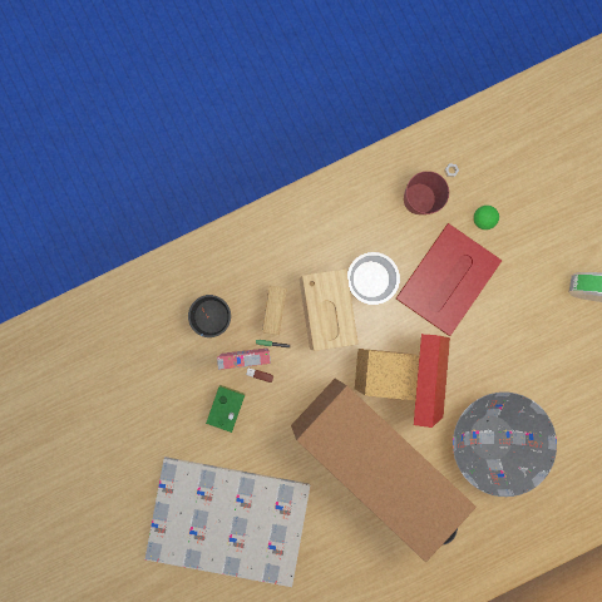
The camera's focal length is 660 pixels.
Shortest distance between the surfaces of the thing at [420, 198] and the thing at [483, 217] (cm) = 6
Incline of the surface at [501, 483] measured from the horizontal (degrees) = 54
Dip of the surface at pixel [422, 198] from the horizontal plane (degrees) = 0
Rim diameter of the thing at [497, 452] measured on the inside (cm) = 16
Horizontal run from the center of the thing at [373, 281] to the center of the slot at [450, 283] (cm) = 13
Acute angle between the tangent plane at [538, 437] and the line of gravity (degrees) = 37
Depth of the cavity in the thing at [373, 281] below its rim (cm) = 2
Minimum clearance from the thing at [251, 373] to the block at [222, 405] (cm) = 3
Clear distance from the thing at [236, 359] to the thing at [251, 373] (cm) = 1
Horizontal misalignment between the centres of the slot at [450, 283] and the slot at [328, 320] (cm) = 21
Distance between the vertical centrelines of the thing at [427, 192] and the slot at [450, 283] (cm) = 15
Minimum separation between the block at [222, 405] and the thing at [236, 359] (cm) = 3
